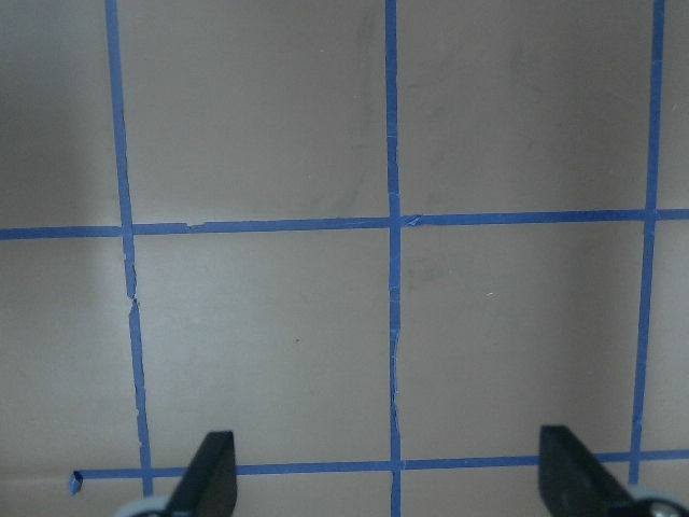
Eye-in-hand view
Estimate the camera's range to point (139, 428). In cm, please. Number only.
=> 48.2
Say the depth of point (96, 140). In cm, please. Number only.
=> 44.9
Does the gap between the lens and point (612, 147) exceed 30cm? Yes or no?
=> yes
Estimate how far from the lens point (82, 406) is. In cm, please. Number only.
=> 47.9
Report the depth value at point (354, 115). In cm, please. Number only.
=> 44.9
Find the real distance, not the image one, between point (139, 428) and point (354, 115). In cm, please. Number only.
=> 36.0
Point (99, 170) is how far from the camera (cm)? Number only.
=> 45.2
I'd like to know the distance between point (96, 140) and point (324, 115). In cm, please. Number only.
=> 20.7
